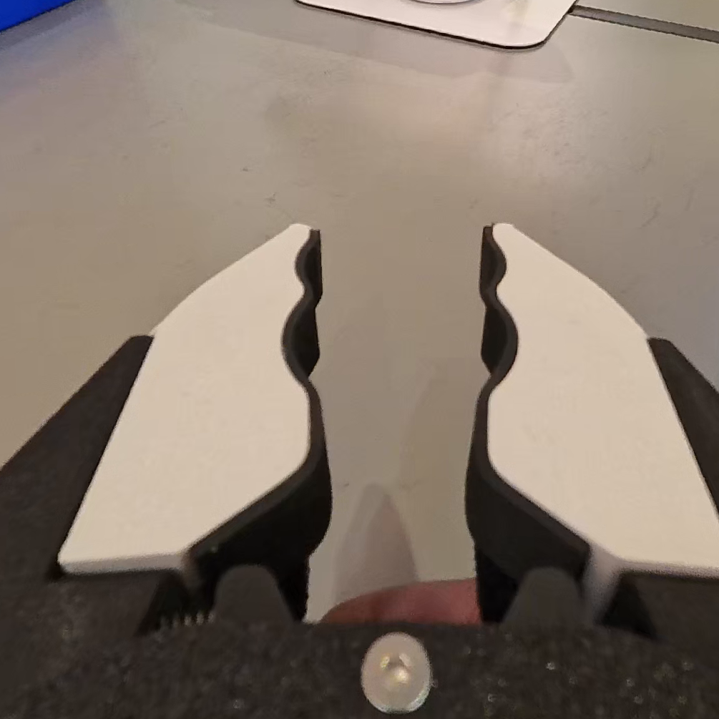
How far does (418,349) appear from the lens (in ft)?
0.759

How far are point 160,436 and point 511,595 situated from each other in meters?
0.130

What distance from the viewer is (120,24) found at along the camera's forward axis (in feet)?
1.411

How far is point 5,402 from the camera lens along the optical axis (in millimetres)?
224

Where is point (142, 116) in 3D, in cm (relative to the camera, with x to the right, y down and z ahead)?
(-13.2, -15.2, 34.6)

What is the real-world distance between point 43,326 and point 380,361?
0.138 meters

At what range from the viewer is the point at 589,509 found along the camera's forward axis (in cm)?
6.8

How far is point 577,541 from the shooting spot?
6.6cm

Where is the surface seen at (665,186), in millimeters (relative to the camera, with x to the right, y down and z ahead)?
(167, -95, 289)

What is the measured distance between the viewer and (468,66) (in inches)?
14.92

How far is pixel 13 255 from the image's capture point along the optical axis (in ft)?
0.893

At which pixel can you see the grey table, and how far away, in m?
(237,152), 0.319 m

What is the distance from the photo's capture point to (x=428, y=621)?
0.174m
